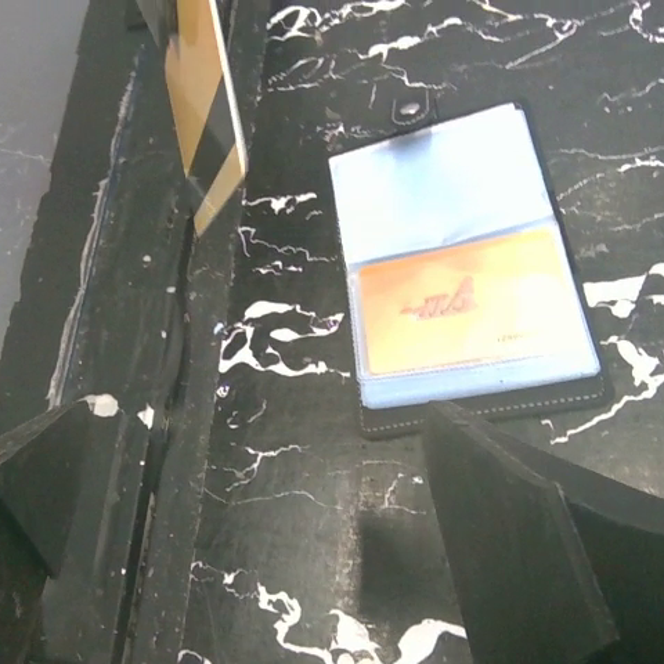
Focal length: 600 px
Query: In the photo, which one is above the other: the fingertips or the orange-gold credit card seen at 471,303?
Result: The orange-gold credit card seen at 471,303
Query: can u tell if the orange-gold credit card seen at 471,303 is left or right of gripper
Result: Right
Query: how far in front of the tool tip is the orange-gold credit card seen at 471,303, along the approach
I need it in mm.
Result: Approximately 98 millimetres
